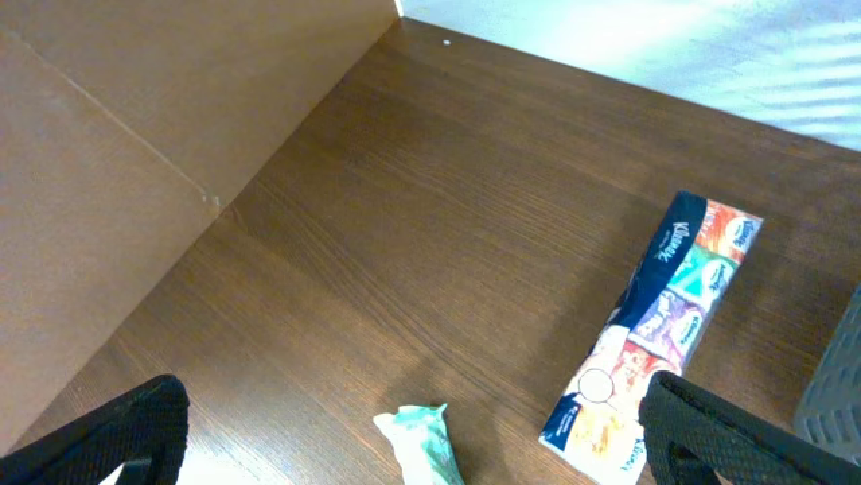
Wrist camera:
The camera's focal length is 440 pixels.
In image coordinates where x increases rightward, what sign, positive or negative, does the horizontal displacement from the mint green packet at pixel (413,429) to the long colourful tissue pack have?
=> positive
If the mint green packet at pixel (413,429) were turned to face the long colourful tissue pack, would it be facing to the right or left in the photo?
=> right
